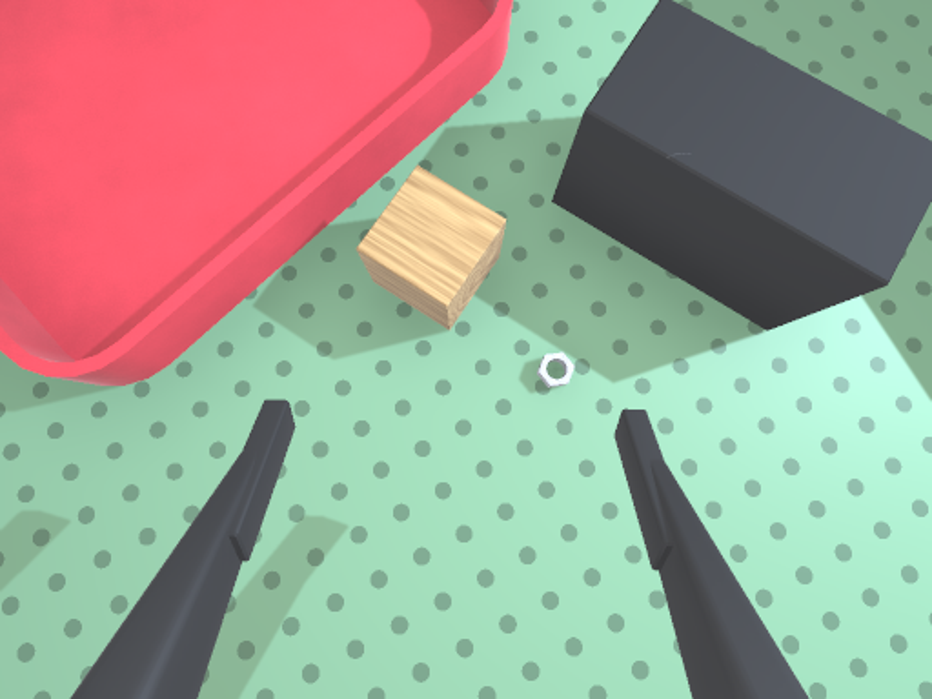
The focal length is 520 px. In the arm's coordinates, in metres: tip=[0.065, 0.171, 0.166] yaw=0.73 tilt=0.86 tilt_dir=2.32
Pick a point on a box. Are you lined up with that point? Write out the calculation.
Box: pixel (745, 172)
Where the gripper would land, going straight down: (458, 428)
Error right in the picture ≈ 0.088 m
Error up in the picture ≈ 0.080 m
Picture right, in the arm's axes = (cos(yaw), sin(yaw)) = (cos(0.73), sin(0.73)) = (0.745, 0.667)
Picture up, in the arm's axes = (-sin(yaw), cos(yaw)) = (-0.667, 0.745)
Move = error right × picture right + error up × picture up = 0.088 × (0.745, 0.667) + 0.080 × (-0.667, 0.745) = (0.012, 0.118) m
Goal = tip + move = (0.065, 0.171) + (0.012, 0.118) = (0.077, 0.289) m
Length of the move = √(0.012² + 0.118²) = 0.119 m
Lined up (within 0.02 m)? 0.119 ≥ 0.02, so no
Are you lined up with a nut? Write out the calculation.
Nut: pixel (561, 361)
Where the gripper would land, going straight down: (458, 428)
Error right in the picture ≈ 0.041 m
Error up in the picture ≈ 0.028 m
Picture right, in the arm's axes = (cos(yaw), sin(yaw)) = (cos(0.73), sin(0.73)) = (0.745, 0.667)
Picture up, in the arm's axes = (-sin(yaw), cos(yaw)) = (-0.667, 0.745)
Move = error right × picture right + error up × picture up = 0.041 × (0.745, 0.667) + 0.028 × (-0.667, 0.745) = (0.012, 0.048) m
Goal = tip + move = (0.065, 0.171) + (0.012, 0.048) = (0.077, 0.219) m
Length of the move = √(0.012² + 0.048²) = 0.049 m
Lined up (within 0.02 m)? 0.049 ≥ 0.02, so no
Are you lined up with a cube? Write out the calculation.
Cube: pixel (432, 246)
Where the gripper would land, going straight down: (458, 428)
Error right in the picture ≈ -0.011 m
Error up in the picture ≈ 0.062 m
Picture right, in the arm's axes = (cos(yaw), sin(yaw)) = (cos(0.73), sin(0.73)) = (0.745, 0.667)
Picture up, in the arm's axes = (-sin(yaw), cos(yaw)) = (-0.667, 0.745)
Move = error right × picture right + error up × picture up = -0.011 × (0.745, 0.667) + 0.062 × (-0.667, 0.745) = (-0.050, 0.039) m
Goal = tip + move = (0.065, 0.171) + (-0.050, 0.039) = (0.015, 0.210) m
Length of the move = √((-0.050)² + 0.039²) = 0.063 m
Lined up (within 0.02 m)? 0.063 ≥ 0.02, so no
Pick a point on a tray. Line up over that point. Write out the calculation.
Tray: pixel (199, 153)
Where the gripper would land, going straight down: (458, 428)
Error right in the picture ≈ -0.119 m
Error up in the picture ≈ 0.117 m
Picture right, in the arm's axes = (cos(yaw), sin(yaw)) = (cos(0.73), sin(0.73)) = (0.745, 0.667)
Picture up, in the arm's axes = (-sin(yaw), cos(yaw)) = (-0.667, 0.745)
Move = error right × picture right + error up × picture up = -0.119 × (0.745, 0.667) + 0.117 × (-0.667, 0.745) = (-0.167, 0.008) m
Goal = tip + move = (0.065, 0.171) + (-0.167, 0.008) = (-0.102, 0.179) m
Length of the move = √((-0.167)² + 0.008²) = 0.167 m
Lined up before moving (within 0.02 m)? 0.167 ≥ 0.02, so no
